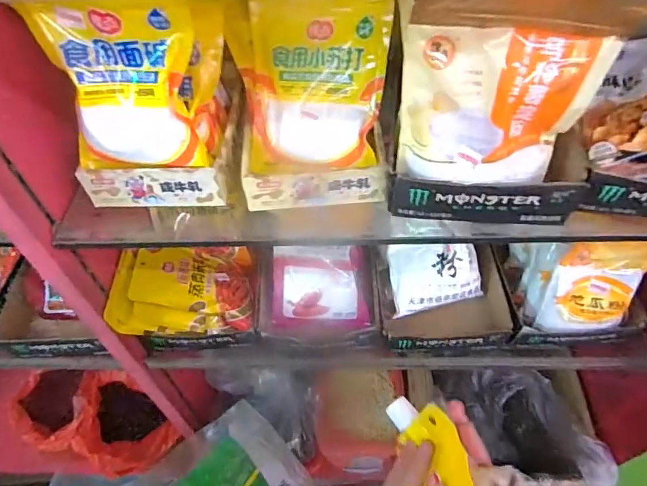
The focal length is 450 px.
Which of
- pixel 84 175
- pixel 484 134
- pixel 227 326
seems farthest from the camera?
pixel 227 326

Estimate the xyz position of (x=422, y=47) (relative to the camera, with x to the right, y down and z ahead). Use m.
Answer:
(0.078, -0.153, 0.380)

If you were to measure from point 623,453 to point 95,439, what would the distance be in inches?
39.08

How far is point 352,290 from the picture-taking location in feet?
2.23

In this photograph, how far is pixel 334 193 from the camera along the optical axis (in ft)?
1.56

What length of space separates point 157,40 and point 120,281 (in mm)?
326

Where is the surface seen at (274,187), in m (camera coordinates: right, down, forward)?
(-0.050, -0.054, 0.463)

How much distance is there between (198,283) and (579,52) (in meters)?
0.51

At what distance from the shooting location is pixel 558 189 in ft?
1.36

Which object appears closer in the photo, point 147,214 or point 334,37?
point 334,37

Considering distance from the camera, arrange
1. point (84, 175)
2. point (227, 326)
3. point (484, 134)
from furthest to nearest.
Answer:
point (227, 326) > point (84, 175) > point (484, 134)

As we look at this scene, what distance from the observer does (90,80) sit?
1.346 feet

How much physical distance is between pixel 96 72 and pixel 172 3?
92 millimetres

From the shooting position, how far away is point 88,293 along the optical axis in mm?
535

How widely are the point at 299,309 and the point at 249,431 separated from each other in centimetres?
24.6

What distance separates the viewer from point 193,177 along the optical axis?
0.47m

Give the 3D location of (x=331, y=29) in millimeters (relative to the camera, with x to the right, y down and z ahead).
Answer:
(7, -216, 492)

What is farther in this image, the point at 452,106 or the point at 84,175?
the point at 84,175

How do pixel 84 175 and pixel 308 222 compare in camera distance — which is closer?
pixel 84 175

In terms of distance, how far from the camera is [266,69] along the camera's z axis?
505 mm

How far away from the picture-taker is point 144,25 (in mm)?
391

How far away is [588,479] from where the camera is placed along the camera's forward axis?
712 millimetres

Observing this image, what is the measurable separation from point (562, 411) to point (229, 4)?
0.84 metres
